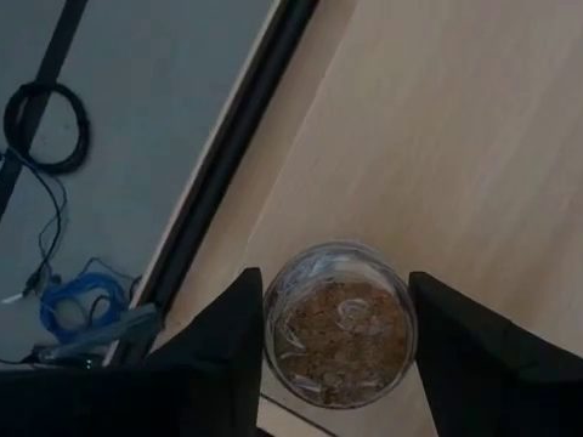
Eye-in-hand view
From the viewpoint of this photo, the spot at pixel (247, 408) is 68 millimeters away.
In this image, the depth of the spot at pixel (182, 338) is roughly 69 millimeters.
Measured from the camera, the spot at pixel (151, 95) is 1055 millimeters away.
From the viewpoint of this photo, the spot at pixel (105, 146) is 1087 millimeters away.
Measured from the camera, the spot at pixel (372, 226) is 138 millimeters away.
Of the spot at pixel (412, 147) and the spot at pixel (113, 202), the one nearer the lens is the spot at pixel (412, 147).
